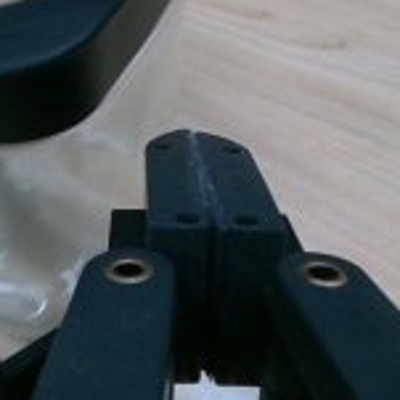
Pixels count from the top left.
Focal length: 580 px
The point at 353,67 has a depth from the camera of 220 millimetres.
Between the point at 345,329 and the point at 91,231, the nearer to the camera turns out to be the point at 345,329.
Comparing the point at 215,329 with the point at 342,64, the nearer to the camera is the point at 215,329.
Between the point at 366,268 and the point at 231,120, the one more in the foreground is the point at 366,268.
